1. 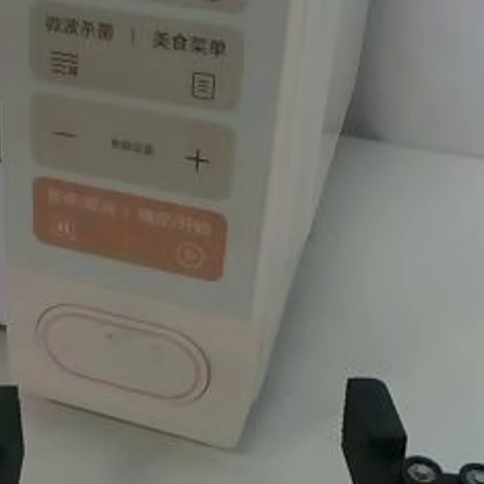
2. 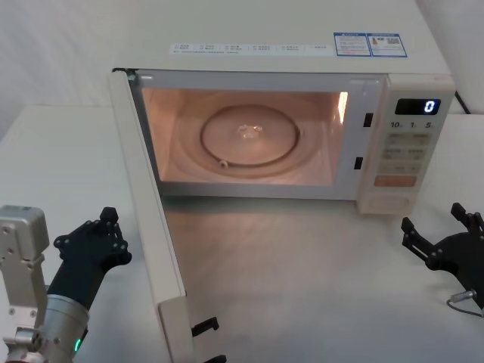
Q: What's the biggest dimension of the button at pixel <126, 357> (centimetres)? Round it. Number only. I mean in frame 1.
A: 6
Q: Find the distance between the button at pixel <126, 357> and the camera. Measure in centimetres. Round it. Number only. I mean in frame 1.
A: 26
